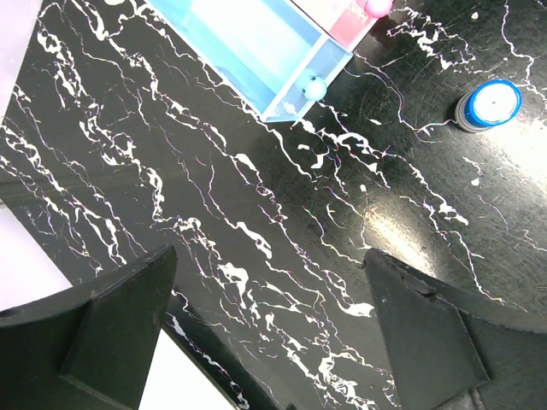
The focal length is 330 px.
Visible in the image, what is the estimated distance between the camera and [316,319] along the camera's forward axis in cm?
35.2

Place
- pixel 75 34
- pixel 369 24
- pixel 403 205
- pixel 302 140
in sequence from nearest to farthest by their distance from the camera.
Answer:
pixel 369 24 → pixel 403 205 → pixel 302 140 → pixel 75 34

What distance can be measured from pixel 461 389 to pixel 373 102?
0.255 metres

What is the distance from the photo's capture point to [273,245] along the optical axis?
1.160 feet

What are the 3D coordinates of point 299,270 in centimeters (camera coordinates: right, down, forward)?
(2.6, 6.5, 34.8)

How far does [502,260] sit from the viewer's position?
10.76 inches

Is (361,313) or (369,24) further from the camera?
(361,313)

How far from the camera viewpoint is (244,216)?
36.1 cm

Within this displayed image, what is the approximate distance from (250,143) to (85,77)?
0.241 meters

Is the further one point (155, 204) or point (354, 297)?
point (155, 204)

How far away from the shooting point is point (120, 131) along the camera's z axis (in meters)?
0.405

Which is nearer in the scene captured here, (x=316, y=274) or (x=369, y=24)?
(x=369, y=24)

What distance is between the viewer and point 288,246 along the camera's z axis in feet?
1.140

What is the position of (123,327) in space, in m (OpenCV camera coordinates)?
(-0.045, 0.035, 0.098)

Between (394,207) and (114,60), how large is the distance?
1.159ft

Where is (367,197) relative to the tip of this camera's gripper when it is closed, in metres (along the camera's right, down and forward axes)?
(0.087, -0.029, 0.157)

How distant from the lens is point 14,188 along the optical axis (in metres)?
0.511

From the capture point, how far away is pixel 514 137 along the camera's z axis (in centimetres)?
25.3

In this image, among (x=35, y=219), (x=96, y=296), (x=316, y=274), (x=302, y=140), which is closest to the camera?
(x=96, y=296)

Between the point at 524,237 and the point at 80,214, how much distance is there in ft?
1.681

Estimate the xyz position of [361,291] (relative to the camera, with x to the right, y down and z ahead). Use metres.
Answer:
(0.085, 0.082, 0.326)

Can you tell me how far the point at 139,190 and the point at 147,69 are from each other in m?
0.141

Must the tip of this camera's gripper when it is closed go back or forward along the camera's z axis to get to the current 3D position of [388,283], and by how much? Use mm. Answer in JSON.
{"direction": "back", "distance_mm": 29}

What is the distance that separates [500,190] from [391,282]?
8.15 inches

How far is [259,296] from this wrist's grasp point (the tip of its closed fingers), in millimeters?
239

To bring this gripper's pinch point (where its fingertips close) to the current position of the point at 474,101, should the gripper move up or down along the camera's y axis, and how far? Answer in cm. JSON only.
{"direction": "up", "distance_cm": 8.6}

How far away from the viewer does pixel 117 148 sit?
0.412 m
